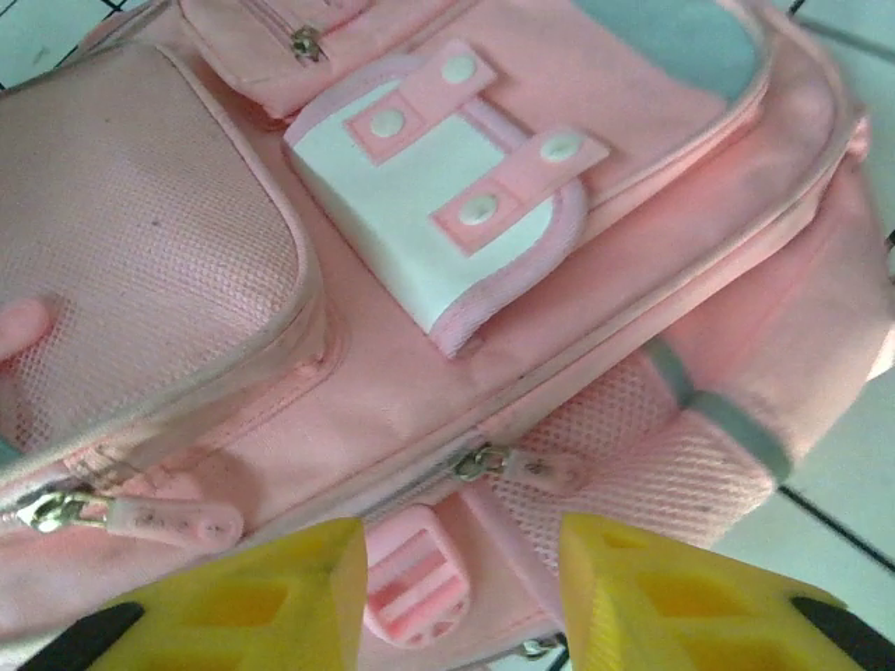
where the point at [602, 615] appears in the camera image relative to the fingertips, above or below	below
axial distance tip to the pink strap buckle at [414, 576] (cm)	4.4
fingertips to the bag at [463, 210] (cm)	11.7
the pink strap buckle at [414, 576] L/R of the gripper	left
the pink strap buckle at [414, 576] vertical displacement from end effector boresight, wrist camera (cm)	5.9 down
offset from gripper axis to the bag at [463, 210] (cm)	0.3 right and 3.0 up
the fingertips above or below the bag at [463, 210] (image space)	below
